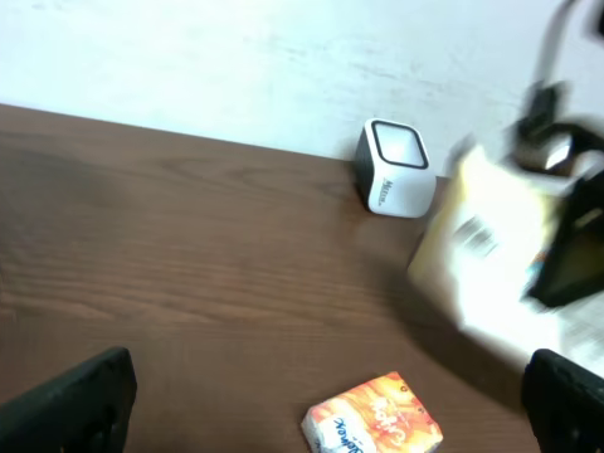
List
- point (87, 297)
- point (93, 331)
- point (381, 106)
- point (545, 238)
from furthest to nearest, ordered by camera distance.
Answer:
point (381, 106), point (87, 297), point (93, 331), point (545, 238)

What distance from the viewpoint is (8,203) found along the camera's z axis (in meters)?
0.372

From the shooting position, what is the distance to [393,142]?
523 mm

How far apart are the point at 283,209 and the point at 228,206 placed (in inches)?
2.49

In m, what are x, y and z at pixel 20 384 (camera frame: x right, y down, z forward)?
(-0.163, 0.092, 0.245)

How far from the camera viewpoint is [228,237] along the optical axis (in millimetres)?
408

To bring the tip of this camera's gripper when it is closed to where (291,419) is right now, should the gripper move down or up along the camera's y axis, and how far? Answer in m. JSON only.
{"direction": "down", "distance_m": 0.091}

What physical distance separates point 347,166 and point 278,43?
197 mm

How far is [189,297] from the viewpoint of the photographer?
0.331 meters

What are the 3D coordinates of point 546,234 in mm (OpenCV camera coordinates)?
(153, 5, 246)

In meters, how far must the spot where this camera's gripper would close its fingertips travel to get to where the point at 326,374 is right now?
0.218

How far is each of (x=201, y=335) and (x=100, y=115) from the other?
0.382 metres

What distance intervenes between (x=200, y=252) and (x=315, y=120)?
0.965 ft

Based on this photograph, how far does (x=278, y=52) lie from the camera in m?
0.531

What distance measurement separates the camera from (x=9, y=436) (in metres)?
0.064

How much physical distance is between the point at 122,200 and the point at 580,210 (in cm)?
38.9

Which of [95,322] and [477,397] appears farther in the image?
[477,397]

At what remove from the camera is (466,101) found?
1.966 feet

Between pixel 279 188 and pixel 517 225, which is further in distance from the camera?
pixel 279 188

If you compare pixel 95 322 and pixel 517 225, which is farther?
pixel 95 322

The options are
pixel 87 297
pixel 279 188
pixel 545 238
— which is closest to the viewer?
pixel 545 238

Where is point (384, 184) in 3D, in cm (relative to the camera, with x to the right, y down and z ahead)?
(10.0, -5.1, 48.9)

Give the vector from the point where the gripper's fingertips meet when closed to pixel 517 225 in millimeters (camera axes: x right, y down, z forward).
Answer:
(132, -34, 156)

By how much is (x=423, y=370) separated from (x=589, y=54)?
1.852 feet

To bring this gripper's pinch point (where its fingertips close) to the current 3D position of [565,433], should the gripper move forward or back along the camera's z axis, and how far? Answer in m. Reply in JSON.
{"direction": "back", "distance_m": 0.019}

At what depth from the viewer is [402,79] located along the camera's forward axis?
57.0 cm

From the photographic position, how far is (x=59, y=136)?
488mm
